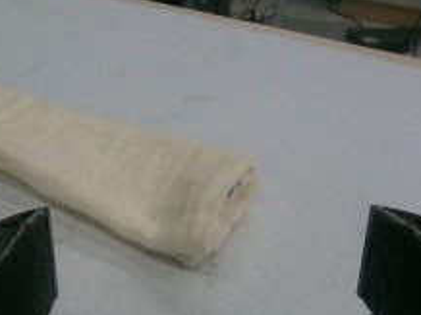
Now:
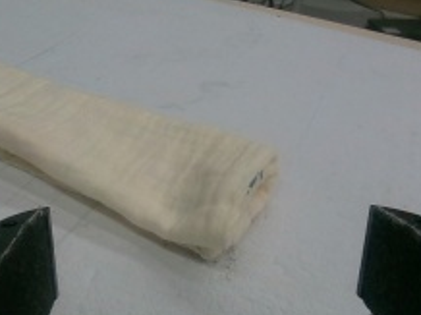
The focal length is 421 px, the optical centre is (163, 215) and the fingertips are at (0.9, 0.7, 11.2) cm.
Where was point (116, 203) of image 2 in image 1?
[101, 215]
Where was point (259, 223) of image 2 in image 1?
[239, 230]
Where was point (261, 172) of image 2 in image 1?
[239, 182]
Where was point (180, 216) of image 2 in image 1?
[163, 225]
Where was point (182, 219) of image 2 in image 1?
[165, 228]
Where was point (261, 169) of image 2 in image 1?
[239, 178]
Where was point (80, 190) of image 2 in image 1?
[66, 203]
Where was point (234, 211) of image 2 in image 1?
[213, 220]
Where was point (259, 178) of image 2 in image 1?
[237, 188]
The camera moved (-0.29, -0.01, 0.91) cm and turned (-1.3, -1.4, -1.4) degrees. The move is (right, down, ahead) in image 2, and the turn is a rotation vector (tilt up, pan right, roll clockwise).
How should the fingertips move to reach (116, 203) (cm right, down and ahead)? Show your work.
Match in image 1: (101, 215)
Lens distortion: small
With the camera's turn undone = (101, 215) rotated by (1.3, 1.4, 1.4) degrees = (112, 204)
Parallax in x = 112 − 116 = -4 px, too small to triangulate
Depth by eye ≈ 19.3 cm
Right of the camera = (x − centre x) × depth ÷ focal length = (116 − 163) × 19.3 ÷ 421 = -2.2 cm
Down from the camera = (y − centre y) × depth ÷ focal length = (203 − 215) × 19.3 ÷ 421 = -0.6 cm
From the fingertips = (right, down, depth) − fingertips = (-2.2, -0.6, 19.3) − (0.9, 0.7, 11.2) = (-3.1, -1.3, 8.1) cm
Between the fingers? no
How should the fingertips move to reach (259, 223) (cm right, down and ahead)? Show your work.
Match in image 1: (239, 230)
Lens distortion: small
With the camera's turn undone = (239, 230) rotated by (1.3, 1.4, 1.4) degrees = (249, 222)
Parallax in x = 249 − 259 = -10 px
Pixels from centre = 249 − 163 = 86 px
Depth = (focal length × move right − pixels from centre × move ahead) ÷ parallax = (421 × (-0.29) − 86 × 0.91) ÷ (-10) = (-122.09 − 78.26) ÷ (-10) = -200.35 ÷ (-10) = 20.0 cm
Right of the camera = (x − centre x) × depth ÷ focal length = (259 − 163) × 20.0 ÷ 421 = 4.6 cm
Down from the camera = (y − centre y) × depth ÷ focal length = (223 − 215) × 20.0 ÷ 421 = 0.4 cm
From the fingertips = (right, down, depth) − fingertips = (4.6, 0.4, 20.0) − (0.9, 0.7, 11.2) = (3.7, -0.3, 8.8) cm
Between the fingers? no
